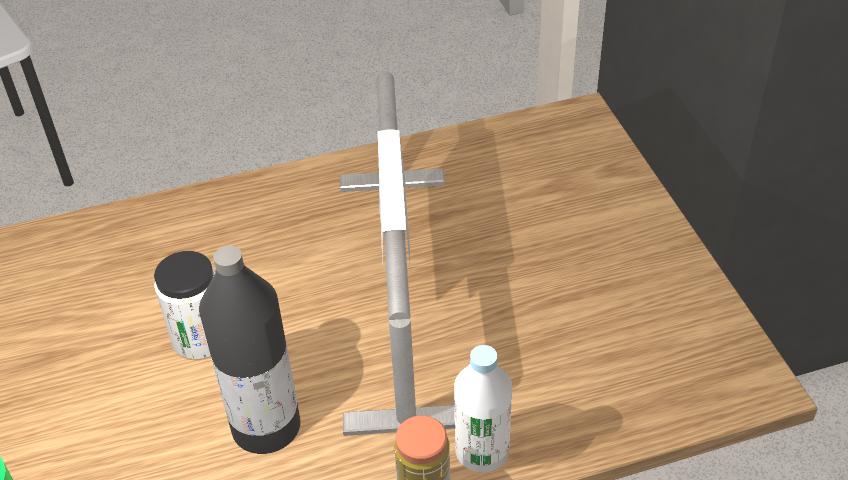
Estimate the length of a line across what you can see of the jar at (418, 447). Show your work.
Real size: about 6.1 cm
Endpoints: (394, 447), (449, 447)
Size in pixels = 449 - 394 = 55 px
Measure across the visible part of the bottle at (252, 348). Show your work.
Real size: about 8.4 cm
Endpoints: (211, 356), (285, 342)
Size in pixels = sqrt((285 - 211)^2 + (356 - 342)^2) = 75 px
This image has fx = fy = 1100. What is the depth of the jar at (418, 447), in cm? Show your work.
Depth = focal length * real size / size in pixels = 1100 * 6.1 / 55 = 122.0 cm
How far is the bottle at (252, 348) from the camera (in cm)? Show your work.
Depth = focal length * real size / size in pixels = 1100 * 8.4 / 75 = 123.2 cm
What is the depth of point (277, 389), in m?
1.30
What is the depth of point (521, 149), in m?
1.75
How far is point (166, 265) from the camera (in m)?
1.41
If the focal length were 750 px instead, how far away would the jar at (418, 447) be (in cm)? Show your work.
Depth = focal length * real size / size in pixels = 750 * 6.1 / 55 = 83.2 cm
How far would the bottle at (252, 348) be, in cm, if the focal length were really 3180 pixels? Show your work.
Depth = focal length * real size / size in pixels = 3180 * 8.4 / 75 = 356.2 cm
